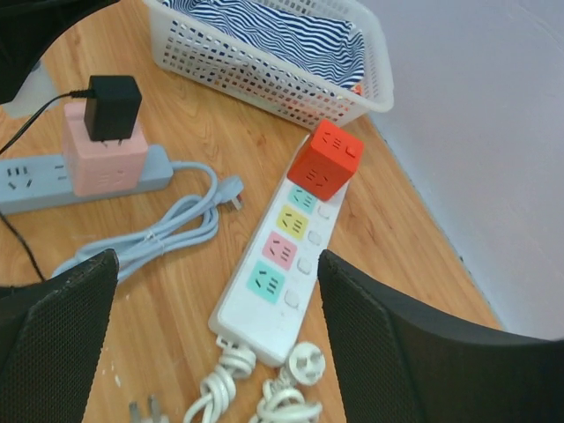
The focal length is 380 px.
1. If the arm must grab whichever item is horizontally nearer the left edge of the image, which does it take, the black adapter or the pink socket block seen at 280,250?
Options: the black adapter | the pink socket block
the black adapter
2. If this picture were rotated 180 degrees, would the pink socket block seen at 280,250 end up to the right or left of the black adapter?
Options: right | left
left
